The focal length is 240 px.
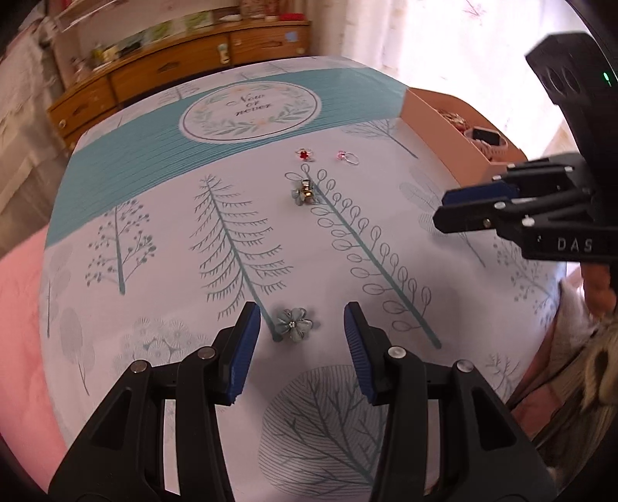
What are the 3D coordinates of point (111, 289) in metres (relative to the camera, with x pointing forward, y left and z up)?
(0.145, 0.157, -0.039)

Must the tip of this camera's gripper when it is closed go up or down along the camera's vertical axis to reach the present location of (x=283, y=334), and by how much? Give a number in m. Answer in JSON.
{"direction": "down", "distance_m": 0.022}

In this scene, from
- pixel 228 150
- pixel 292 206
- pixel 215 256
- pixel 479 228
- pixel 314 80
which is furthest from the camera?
pixel 314 80

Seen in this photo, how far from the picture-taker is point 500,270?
162 mm

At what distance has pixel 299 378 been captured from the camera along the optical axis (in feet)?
0.405

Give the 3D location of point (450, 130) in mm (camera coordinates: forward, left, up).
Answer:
(207, -166, 126)

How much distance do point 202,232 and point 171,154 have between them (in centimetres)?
13.3

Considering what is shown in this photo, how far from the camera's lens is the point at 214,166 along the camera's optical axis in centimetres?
21.9

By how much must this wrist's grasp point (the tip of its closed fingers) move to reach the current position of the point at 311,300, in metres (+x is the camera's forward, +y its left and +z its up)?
(0.020, -0.006, -0.003)

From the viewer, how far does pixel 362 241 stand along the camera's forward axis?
0.573 feet

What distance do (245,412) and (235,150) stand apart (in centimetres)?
23.5

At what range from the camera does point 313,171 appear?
215 mm

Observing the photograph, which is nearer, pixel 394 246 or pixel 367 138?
pixel 394 246

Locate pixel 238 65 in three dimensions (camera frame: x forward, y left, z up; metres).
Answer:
(0.743, 0.260, 0.722)

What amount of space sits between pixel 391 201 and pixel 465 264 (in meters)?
0.086

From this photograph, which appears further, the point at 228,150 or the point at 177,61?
the point at 177,61

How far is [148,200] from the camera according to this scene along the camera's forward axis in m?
0.195

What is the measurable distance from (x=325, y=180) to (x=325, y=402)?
0.583ft

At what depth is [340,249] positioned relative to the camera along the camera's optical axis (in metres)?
0.171

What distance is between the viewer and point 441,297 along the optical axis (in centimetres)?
15.1

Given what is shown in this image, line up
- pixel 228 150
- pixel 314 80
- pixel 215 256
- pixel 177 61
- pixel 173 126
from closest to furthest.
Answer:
pixel 215 256, pixel 228 150, pixel 173 126, pixel 314 80, pixel 177 61

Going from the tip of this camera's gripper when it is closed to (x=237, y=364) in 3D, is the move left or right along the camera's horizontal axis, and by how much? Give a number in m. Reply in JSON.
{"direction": "left", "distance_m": 0.023}

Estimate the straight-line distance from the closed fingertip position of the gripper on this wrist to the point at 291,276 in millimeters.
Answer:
31

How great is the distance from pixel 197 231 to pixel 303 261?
3.47 inches

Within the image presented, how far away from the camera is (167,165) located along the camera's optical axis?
0.731ft

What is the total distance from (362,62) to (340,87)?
447 mm
